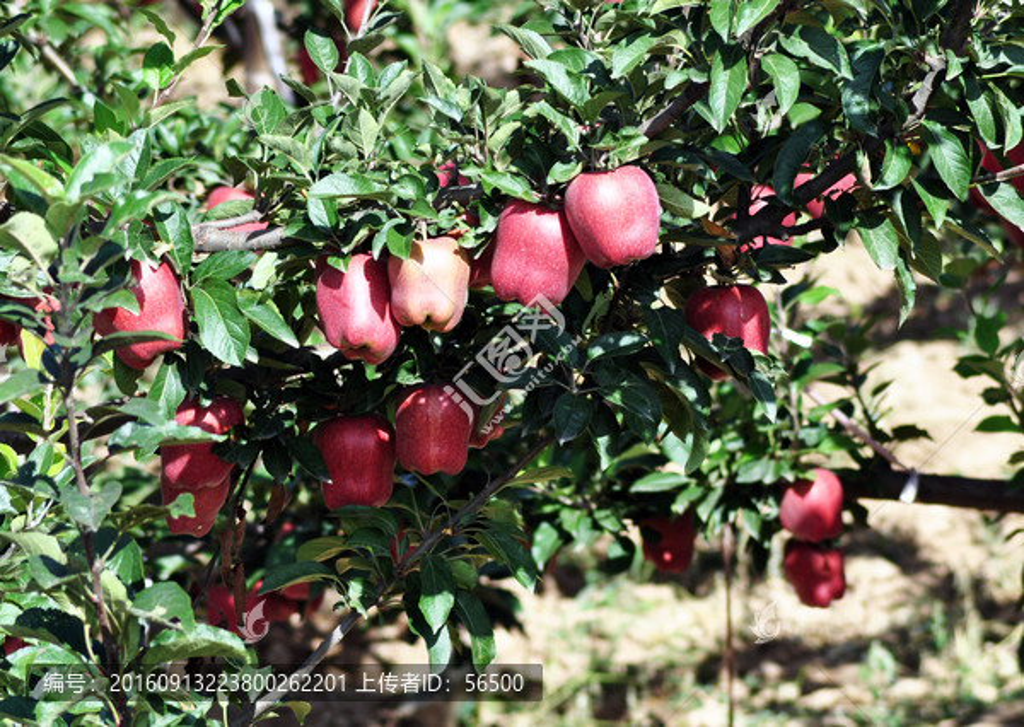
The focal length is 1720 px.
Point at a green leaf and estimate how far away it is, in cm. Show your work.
Pixel: (193, 645)
Edge pixels: (144, 654), (243, 642)
Apparent size = √((243 - 144)² + (654 - 642)²) = 100 px
Physical size ≈ 7.1 cm
Depth = focal length × physical size / apparent size = 1720 × 7.1 / 100 = 122.1 cm
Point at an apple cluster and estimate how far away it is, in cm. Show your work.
Pixel: (811, 536)
Edge pixels: (814, 470), (816, 606)
Apparent size = √((816 - 814)² + (606 - 470)²) = 136 px
Physical size ≈ 14.9 cm
Depth = focal length × physical size / apparent size = 1720 × 14.9 / 136 = 188.4 cm
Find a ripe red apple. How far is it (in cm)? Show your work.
Pixel: (357, 308)
Edge pixels: (325, 256), (376, 364)
Apparent size = √((376 - 325)² + (364 - 256)²) = 119 px
Physical size ≈ 9.5 cm
Depth = focal length × physical size / apparent size = 1720 × 9.5 / 119 = 137.3 cm
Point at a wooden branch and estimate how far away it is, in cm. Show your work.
Pixel: (238, 239)
Edge pixels: (193, 239), (294, 241)
Apparent size = √((294 - 193)² + (241 - 239)²) = 101 px
Physical size ≈ 8.3 cm
Depth = focal length × physical size / apparent size = 1720 × 8.3 / 101 = 141.3 cm
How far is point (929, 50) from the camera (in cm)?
136.2
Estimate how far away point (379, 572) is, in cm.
147.9
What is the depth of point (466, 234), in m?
1.402
